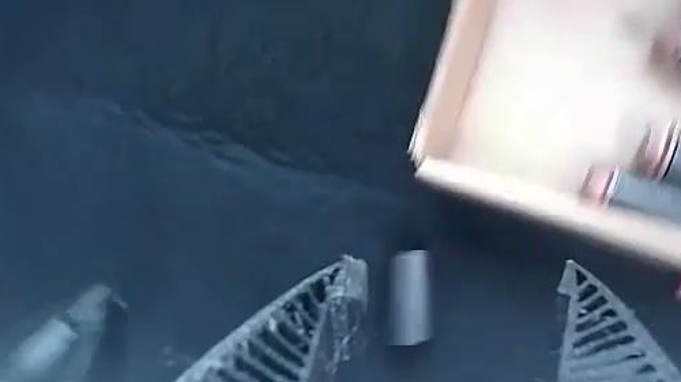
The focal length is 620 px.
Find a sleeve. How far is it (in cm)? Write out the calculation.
Position in the image: (410, 298)
Edge pixels: (410, 250), (410, 345)
Span in the image = 345 - 250 = 95 px
Physical span ~ 3.8 cm
Distance = focal length * physical span / span in the image = 620 * 3.8 / 95 = 24.8 cm
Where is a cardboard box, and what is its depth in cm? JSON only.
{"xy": [454, 70], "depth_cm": 24.1}
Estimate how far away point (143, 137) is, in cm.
30.8
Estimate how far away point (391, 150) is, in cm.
27.8
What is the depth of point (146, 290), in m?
0.293
